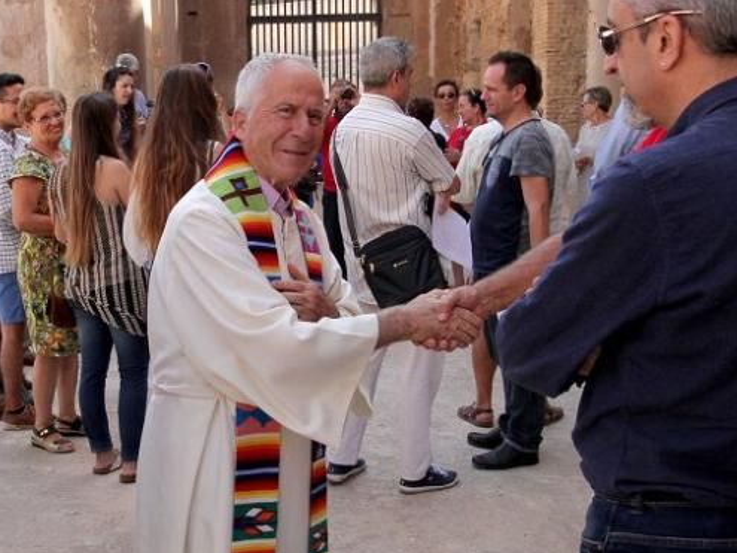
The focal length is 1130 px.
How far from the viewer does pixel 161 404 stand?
112 inches

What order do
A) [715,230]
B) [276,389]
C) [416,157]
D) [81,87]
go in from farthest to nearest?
[81,87] → [416,157] → [276,389] → [715,230]

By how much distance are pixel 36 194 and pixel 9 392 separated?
1.36m

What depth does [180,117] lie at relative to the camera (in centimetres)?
464

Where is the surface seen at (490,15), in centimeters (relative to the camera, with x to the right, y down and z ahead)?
(202, -439, 1969)

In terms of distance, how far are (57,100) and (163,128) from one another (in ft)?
6.05

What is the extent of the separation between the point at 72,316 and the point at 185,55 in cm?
1623

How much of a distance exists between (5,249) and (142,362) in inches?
53.8

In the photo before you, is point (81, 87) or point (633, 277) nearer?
point (633, 277)

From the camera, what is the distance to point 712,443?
207 cm

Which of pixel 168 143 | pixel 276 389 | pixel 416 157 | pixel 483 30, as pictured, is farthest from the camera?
pixel 483 30

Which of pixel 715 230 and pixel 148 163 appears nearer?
pixel 715 230

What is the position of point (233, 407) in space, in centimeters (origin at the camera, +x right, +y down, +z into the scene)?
(-34, 33, 279)

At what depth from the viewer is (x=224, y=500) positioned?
2759mm

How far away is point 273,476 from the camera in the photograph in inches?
112

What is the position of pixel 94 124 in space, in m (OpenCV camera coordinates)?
(-1.38, -0.77, 5.62)

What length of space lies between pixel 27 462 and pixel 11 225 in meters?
1.43

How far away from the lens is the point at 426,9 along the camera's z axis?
2244 cm

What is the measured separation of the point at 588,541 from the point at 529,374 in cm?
35

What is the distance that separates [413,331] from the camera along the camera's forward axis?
3.09m

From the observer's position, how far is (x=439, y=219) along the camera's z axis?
665cm

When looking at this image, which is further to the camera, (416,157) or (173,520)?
(416,157)

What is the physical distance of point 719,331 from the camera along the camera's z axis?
6.70 feet
